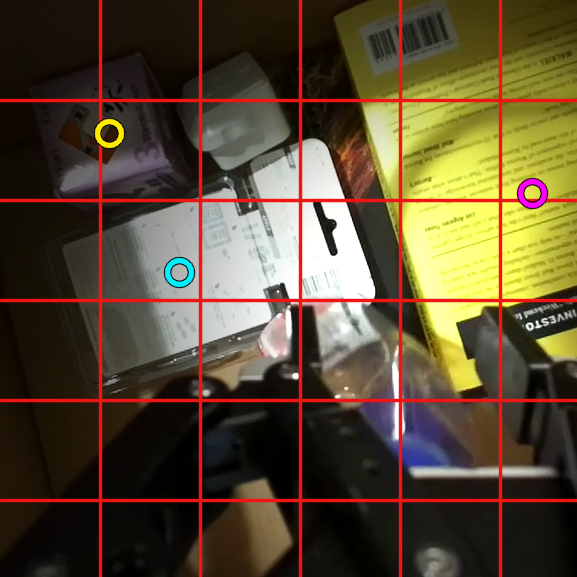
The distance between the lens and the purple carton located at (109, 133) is 0.30 m.
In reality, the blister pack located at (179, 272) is 0.09 m wide.
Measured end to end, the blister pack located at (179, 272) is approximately 0.18 m.
